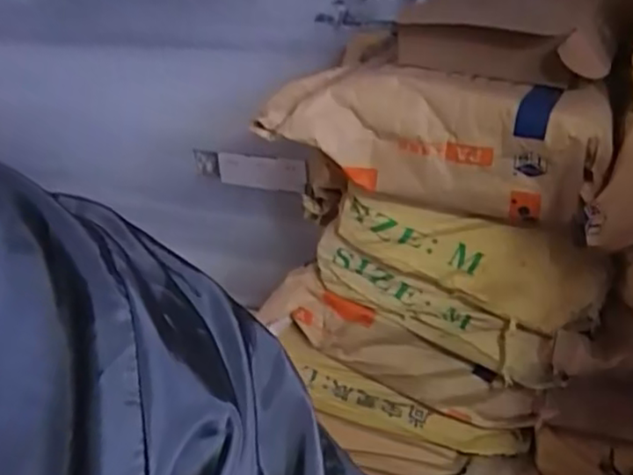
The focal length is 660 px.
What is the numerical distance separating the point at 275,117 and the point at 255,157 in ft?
2.687

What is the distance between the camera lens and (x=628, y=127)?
96.5 cm

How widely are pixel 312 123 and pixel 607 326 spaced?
0.556 m

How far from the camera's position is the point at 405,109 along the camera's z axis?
98.0cm

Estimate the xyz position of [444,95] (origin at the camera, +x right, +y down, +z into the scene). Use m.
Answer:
(0.192, -0.213, 0.984)

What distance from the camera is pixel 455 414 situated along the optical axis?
4.195ft

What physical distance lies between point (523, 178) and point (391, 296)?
0.355 meters

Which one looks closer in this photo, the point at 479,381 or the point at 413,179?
the point at 413,179

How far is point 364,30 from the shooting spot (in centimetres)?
155.3

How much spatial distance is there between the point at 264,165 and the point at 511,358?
985 mm

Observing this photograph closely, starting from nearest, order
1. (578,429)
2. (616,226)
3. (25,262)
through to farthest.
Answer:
(25,262) → (616,226) → (578,429)

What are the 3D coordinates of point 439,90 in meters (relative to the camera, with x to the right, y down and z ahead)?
(0.185, -0.222, 0.989)

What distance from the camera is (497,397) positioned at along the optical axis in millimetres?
1221

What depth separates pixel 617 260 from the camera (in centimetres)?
99.6

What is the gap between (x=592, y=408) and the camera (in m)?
1.079

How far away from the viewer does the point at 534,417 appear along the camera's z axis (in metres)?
1.175

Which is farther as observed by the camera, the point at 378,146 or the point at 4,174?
the point at 378,146

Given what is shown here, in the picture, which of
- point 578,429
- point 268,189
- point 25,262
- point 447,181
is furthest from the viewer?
point 268,189

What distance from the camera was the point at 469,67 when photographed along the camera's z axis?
1.018 meters

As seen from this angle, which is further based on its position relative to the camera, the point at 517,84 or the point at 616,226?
the point at 517,84

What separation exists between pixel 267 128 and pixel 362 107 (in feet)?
0.549

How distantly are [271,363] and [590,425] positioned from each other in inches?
40.01

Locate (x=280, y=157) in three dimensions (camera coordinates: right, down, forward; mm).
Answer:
(-100, -219, 1825)
